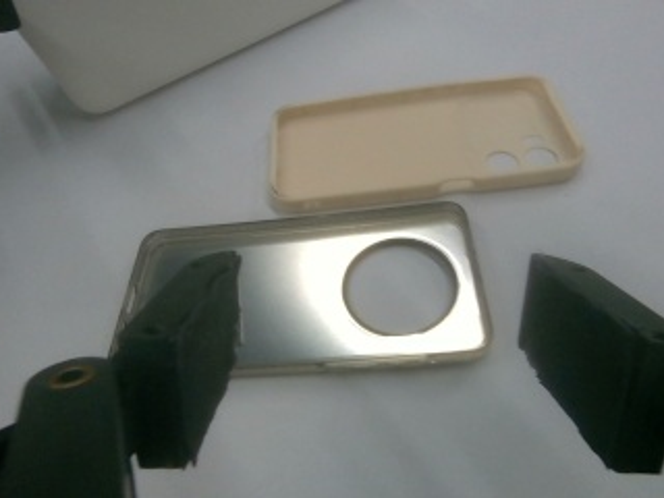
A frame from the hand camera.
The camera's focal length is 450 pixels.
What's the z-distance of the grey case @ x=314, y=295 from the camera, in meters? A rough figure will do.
0.21m.
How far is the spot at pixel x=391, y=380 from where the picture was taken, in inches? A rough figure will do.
7in.
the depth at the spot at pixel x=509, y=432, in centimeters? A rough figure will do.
17cm.
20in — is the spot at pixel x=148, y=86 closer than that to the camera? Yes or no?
Yes.
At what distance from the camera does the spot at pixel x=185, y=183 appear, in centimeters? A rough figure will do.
27cm.
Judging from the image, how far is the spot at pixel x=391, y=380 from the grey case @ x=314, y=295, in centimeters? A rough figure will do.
5cm.
